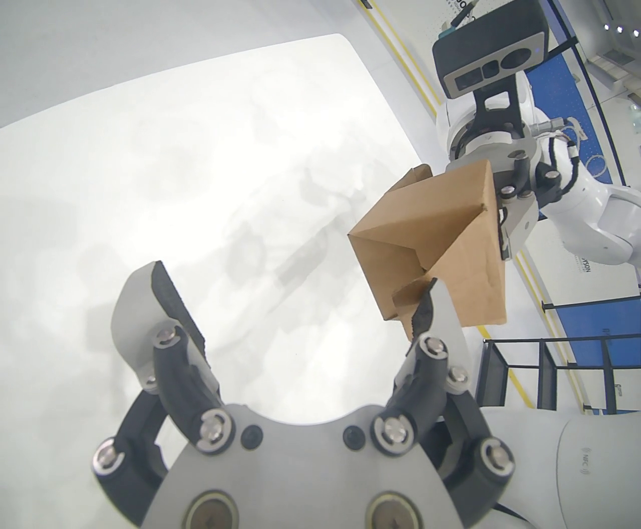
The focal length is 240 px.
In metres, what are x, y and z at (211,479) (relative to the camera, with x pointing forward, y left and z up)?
(0.048, 0.020, -0.044)

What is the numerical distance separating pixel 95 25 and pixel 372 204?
124.9 centimetres

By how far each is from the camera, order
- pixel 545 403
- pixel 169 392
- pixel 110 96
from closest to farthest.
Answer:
1. pixel 169 392
2. pixel 110 96
3. pixel 545 403

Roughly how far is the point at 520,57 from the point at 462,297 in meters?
0.16

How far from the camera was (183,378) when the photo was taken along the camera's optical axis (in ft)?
0.22

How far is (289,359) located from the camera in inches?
10.66

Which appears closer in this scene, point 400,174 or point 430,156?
point 400,174

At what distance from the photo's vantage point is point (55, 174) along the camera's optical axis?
0.18 metres

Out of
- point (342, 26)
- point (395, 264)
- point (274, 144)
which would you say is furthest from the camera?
point (342, 26)

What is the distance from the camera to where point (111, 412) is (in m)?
0.17

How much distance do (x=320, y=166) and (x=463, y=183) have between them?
0.26m

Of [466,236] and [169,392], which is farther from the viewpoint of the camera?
[466,236]

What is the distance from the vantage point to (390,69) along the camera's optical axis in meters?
2.07

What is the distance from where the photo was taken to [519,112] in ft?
0.67

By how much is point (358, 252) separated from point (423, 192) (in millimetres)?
57

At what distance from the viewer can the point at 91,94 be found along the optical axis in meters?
0.20

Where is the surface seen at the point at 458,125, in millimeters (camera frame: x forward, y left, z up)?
(247, -164, 153)

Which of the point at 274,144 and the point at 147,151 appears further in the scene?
the point at 274,144

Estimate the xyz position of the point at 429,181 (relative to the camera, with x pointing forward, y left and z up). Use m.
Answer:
(0.165, -0.087, 0.062)

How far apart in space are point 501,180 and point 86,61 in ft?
4.10

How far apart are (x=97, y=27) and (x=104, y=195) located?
1.18 m

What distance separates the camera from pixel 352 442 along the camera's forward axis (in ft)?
0.18

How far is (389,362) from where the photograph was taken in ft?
1.24
